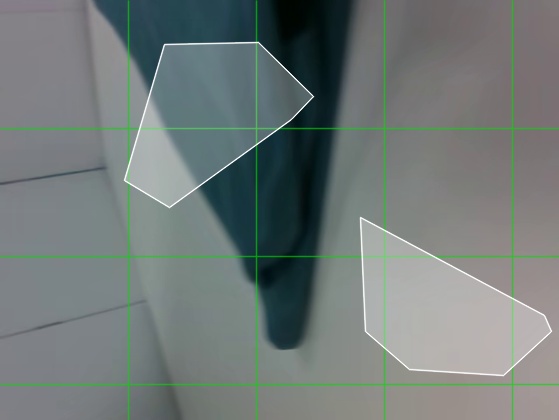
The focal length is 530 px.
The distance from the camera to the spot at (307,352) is 30 cm.
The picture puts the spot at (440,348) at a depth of 19 cm.
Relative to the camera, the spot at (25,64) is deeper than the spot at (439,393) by 79 cm.
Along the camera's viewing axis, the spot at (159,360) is 92 cm out.
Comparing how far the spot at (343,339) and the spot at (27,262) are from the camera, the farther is the spot at (27,262).
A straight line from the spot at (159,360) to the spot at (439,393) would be 80 cm long.
